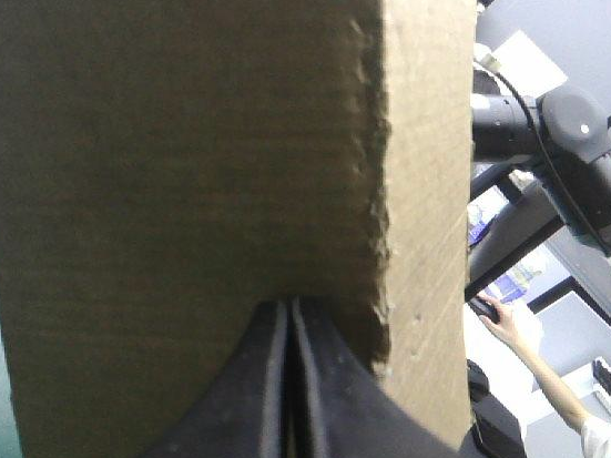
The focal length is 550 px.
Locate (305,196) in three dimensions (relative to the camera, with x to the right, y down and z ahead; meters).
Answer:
(0.000, -0.007, 0.112)

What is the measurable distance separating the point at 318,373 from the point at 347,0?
0.07 meters

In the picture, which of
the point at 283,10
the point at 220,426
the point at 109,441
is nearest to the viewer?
the point at 220,426

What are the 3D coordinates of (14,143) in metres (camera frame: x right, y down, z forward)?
(-0.069, -0.020, 0.127)

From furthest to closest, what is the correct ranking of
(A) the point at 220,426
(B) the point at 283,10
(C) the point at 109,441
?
(C) the point at 109,441 → (B) the point at 283,10 → (A) the point at 220,426

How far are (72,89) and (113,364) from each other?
0.224ft

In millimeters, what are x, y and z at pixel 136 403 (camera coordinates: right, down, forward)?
(-43, 44, 141)

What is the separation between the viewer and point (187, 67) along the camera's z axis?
0.362 feet

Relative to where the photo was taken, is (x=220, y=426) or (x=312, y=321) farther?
(x=312, y=321)

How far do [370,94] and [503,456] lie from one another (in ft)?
3.69

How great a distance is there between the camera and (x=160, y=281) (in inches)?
5.02

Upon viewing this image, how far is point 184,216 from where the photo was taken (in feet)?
0.40

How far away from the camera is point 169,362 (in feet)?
0.44

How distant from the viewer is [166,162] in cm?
11.8

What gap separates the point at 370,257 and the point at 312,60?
0.04 m

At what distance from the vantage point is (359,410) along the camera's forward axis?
0.08m

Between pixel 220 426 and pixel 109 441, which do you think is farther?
pixel 109 441

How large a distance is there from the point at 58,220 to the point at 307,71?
71mm

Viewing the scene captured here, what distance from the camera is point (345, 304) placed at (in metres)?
0.12

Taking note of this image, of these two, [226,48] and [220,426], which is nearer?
[220,426]

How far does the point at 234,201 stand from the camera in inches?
4.58

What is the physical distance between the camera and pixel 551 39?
2.22 metres

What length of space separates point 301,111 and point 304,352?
0.05m
